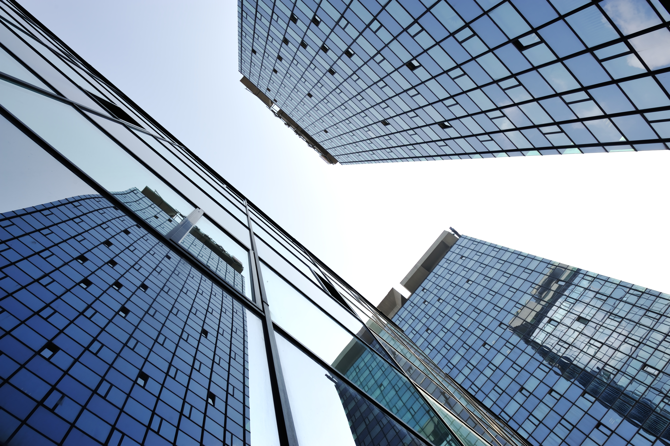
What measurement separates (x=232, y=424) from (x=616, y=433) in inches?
1528

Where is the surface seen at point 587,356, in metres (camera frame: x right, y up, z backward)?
(27.96, -14.77, -38.44)

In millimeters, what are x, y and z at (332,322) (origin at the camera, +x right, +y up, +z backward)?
(-54, -2373, -8273)

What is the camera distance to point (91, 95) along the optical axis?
8.21 metres

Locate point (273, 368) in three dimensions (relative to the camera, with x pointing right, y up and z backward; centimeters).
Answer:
(-58, -138, -329)

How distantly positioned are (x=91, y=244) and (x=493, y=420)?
35.1 metres

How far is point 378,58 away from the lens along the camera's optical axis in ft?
78.7

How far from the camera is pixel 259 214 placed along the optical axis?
19969 millimetres

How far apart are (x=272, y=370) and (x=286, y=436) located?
35.5 inches

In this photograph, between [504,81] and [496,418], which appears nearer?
[504,81]

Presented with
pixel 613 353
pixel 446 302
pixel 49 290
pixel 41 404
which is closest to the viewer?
pixel 41 404

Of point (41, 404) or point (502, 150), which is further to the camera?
point (502, 150)

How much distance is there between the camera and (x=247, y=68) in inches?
2291

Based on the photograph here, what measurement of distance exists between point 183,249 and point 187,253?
89 millimetres

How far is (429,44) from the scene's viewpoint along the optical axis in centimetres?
1920

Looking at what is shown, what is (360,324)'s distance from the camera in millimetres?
11391

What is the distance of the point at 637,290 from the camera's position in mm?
41281

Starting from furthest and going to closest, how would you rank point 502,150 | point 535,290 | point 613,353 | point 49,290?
1. point 535,290
2. point 613,353
3. point 502,150
4. point 49,290

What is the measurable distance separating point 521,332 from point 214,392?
43330 mm

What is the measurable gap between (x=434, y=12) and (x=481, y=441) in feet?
58.6

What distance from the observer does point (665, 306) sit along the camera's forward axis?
37594mm

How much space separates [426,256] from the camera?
78.4m

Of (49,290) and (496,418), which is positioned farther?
(496,418)
